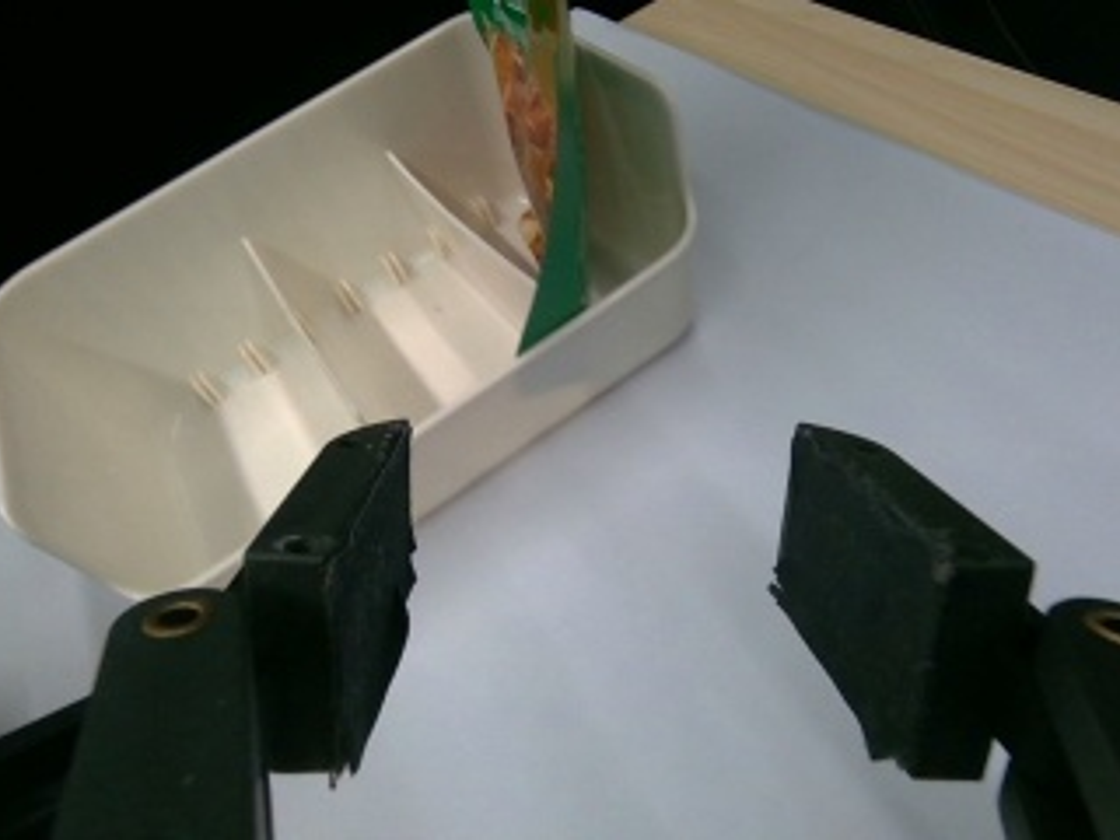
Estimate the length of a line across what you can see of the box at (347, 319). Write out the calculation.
Real size ≈ 23.2 cm
Endpoints: (6, 521), (672, 128)
Size in pixels = sqrt((672 - 6)^2 + (521 - 128)^2) = 773 px
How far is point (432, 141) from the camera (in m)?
0.331
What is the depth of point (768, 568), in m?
0.231
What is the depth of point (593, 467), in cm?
27.3
